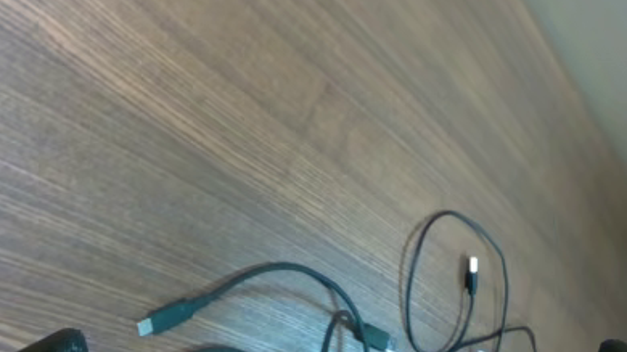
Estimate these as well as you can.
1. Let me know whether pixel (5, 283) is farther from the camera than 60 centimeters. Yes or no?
No
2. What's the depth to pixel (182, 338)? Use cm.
29.5
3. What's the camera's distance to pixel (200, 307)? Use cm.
30.3
